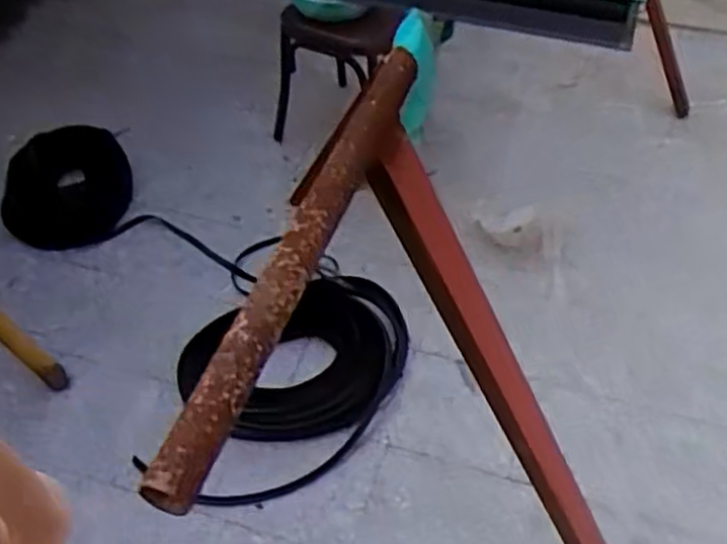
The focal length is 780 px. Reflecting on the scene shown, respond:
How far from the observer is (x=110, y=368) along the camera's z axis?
2203 mm

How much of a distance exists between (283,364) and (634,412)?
0.900 metres

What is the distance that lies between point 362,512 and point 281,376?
42.1 centimetres

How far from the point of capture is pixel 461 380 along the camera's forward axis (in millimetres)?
2020

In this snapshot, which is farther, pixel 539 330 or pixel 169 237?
pixel 169 237

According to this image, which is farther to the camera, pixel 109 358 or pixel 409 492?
pixel 109 358

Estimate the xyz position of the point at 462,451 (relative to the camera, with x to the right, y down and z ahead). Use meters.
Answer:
(0.240, 0.436, 1.882)

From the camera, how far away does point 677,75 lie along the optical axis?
2.703m

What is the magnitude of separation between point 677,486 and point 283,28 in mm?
1789

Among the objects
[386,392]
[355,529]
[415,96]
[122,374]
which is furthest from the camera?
[122,374]

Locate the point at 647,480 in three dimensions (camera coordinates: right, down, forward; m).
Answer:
(0.666, 0.490, 1.817)

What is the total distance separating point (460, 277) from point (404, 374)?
33.76 inches

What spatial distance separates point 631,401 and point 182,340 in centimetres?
123.4

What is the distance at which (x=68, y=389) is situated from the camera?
2.117 meters

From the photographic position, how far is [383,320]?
208.9 cm

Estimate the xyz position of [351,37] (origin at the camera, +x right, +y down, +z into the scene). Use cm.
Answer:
(-3.5, -70.1, 232.0)

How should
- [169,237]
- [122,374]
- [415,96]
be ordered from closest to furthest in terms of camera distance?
[415,96], [122,374], [169,237]

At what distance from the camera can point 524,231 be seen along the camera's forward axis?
7.240ft

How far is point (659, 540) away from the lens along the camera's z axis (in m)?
1.732

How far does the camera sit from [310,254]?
0.822m

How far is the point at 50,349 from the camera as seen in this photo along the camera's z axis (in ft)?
7.197

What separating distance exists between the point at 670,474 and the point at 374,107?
4.191ft
